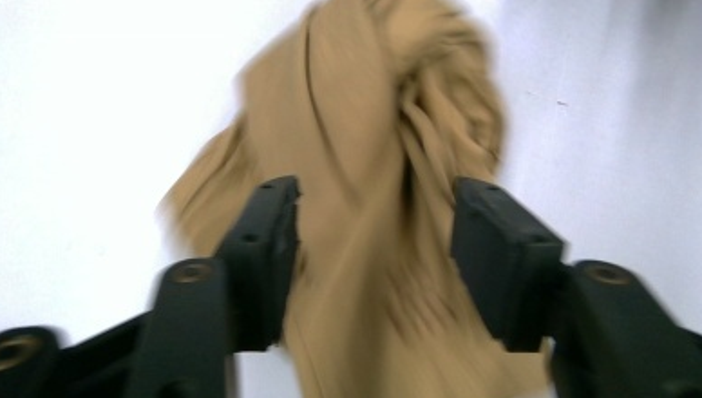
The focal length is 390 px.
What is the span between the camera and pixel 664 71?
0.223m

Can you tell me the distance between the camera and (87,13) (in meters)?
0.258

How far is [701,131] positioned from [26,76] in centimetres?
40.6

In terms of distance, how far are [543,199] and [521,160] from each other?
0.081 feet

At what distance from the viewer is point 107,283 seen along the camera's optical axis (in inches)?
8.75

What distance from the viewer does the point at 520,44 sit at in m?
0.232

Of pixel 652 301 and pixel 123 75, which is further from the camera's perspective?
pixel 123 75

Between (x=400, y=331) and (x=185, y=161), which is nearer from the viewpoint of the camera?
(x=400, y=331)

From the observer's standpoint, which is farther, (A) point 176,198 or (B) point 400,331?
(A) point 176,198

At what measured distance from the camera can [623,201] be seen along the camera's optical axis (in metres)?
0.211

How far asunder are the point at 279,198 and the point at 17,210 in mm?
232

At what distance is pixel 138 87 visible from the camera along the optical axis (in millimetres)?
245

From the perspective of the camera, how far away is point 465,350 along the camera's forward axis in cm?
19.9

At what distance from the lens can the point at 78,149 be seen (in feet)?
0.785

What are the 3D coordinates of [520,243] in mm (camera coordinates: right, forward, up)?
(33, 76, -9)

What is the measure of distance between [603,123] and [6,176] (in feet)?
1.167

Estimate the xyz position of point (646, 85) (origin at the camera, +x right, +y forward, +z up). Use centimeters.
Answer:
(16.7, 22.2, 6.4)
